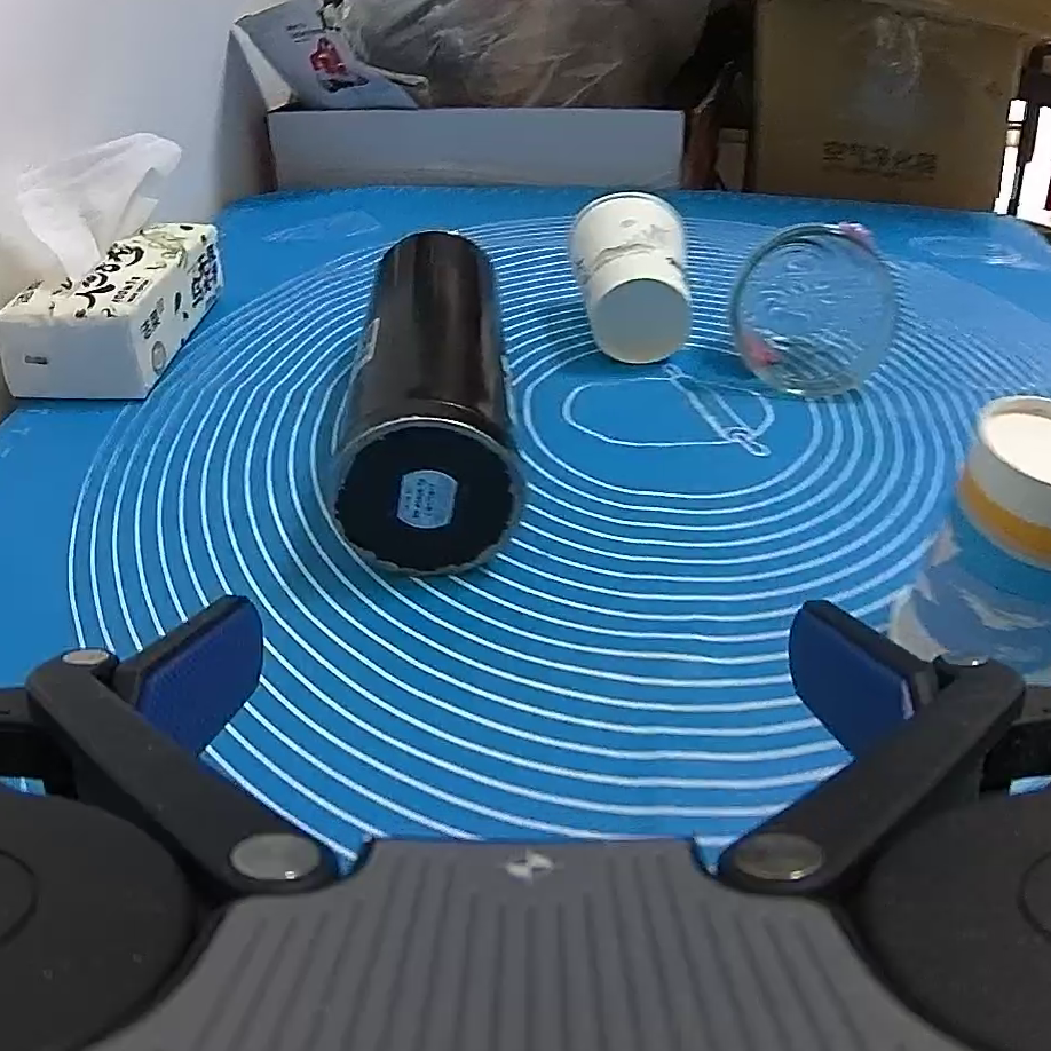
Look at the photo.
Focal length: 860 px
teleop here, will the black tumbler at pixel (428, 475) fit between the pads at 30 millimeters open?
Nope

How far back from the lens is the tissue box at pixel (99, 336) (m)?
Estimated at 0.394 meters.

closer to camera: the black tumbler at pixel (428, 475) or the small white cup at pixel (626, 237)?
Closer: the black tumbler

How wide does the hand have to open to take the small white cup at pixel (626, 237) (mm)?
About 54 millimeters, judging by the image.

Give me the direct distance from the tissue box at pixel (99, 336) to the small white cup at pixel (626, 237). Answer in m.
About 0.278 meters.

